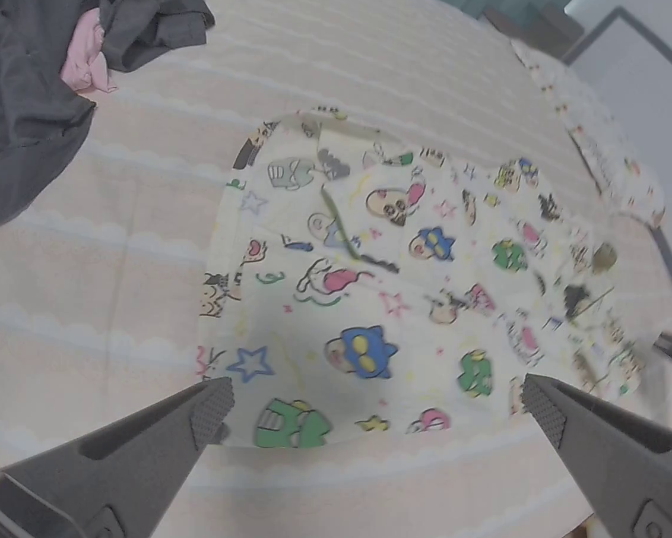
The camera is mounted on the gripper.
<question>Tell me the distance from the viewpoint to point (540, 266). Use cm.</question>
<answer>Estimated at 35.9 centimetres.</answer>
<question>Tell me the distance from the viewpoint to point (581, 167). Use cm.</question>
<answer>Estimated at 59.8 centimetres.</answer>
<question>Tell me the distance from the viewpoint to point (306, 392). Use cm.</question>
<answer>Estimated at 19.5 centimetres.</answer>
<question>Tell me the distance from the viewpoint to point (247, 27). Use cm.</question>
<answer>Estimated at 36.4 centimetres.</answer>
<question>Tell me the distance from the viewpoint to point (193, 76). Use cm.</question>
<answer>Estimated at 29.6 centimetres.</answer>
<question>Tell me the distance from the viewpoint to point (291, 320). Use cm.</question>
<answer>Estimated at 21.7 centimetres.</answer>
